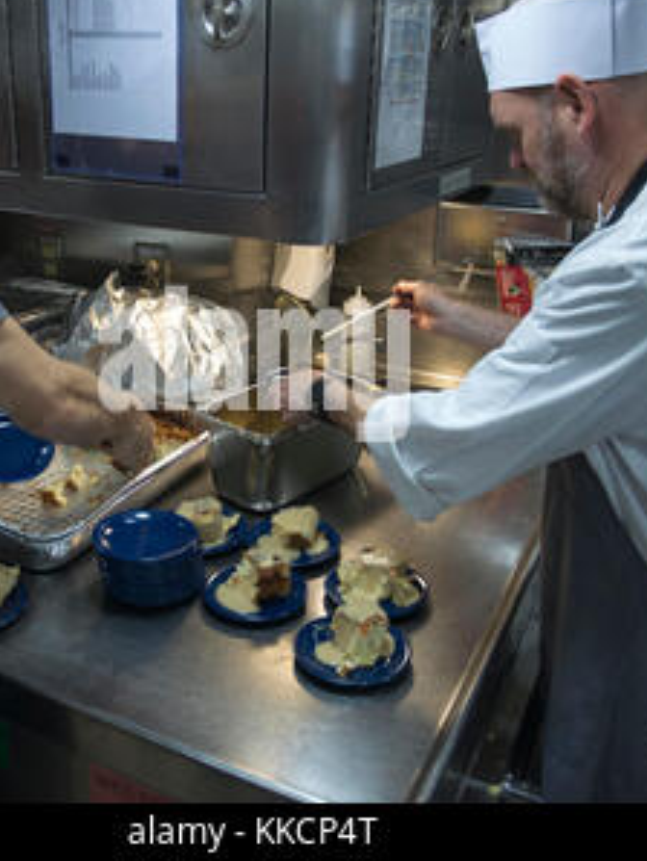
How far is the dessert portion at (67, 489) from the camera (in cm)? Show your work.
Edges: (41, 502), (95, 474)
True size ≈ 11.6 cm
Size in pixels = √((95 − 41)² + (502 − 474)²) = 61 px
Focal length ≈ 840 px
Depth = focal length × true size ÷ size in pixels = 840 × 11.6 ÷ 61 = 159.7 cm
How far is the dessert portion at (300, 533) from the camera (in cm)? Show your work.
Edges: (270, 534), (326, 535)
True size ≈ 9.8 cm
Size in pixels = √((326 − 270)² + (535 − 534)²) = 56 px
Depth = focal length × true size ÷ size in pixels = 840 × 9.8 ÷ 56 = 147.0 cm
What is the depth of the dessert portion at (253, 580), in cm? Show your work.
Edges: (215, 590), (290, 590)
True size ≈ 11.8 cm
Size in pixels = 290 − 215 = 75 px
Depth = focal length × true size ÷ size in pixels = 840 × 11.8 ÷ 75 = 132.2 cm
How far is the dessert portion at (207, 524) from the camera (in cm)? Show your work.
Edges: (180, 503), (227, 537)
True size ≈ 10.4 cm
Size in pixels = √((227 − 180)² + (537 − 503)²) = 58 px
Depth = focal length × true size ÷ size in pixels = 840 × 10.4 ÷ 58 = 150.6 cm
